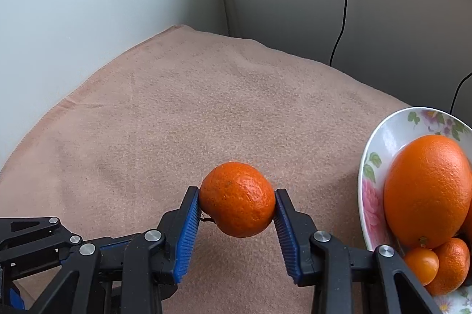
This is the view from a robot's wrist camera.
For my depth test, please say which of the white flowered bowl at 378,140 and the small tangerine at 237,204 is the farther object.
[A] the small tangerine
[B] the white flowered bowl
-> B
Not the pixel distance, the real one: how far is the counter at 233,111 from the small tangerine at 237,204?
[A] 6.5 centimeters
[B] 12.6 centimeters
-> B
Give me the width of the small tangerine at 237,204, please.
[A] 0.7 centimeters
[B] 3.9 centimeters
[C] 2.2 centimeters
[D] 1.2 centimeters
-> B
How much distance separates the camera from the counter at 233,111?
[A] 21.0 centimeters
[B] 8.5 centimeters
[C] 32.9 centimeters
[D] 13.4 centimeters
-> A
